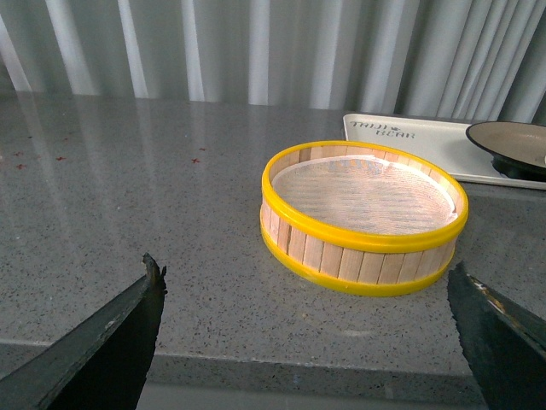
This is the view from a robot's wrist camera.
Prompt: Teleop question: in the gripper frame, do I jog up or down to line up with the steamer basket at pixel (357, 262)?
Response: down

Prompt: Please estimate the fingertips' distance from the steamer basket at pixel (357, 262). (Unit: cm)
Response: 20.5

